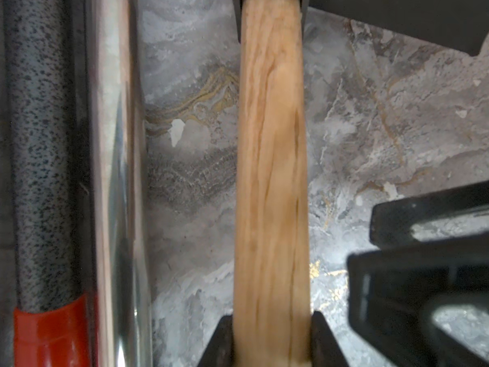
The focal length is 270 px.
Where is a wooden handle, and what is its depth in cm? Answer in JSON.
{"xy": [271, 318], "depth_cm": 7.9}
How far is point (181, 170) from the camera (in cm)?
13.4
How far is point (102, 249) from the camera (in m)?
0.11
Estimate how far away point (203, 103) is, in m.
0.14
